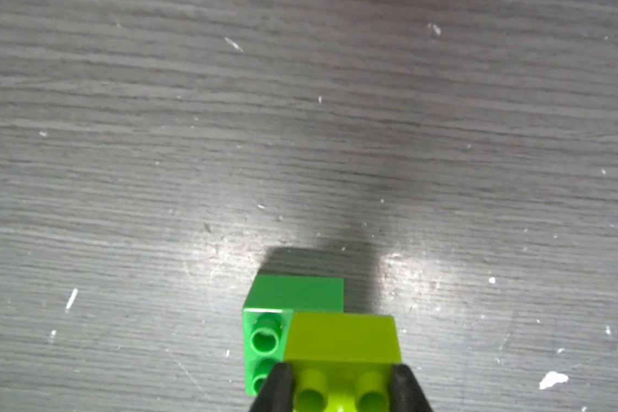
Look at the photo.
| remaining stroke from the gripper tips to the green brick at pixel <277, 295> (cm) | 2.8 |
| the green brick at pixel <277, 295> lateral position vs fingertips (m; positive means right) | -0.025 |
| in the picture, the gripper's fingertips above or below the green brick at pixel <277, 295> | below |
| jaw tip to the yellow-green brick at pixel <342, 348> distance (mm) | 8 |
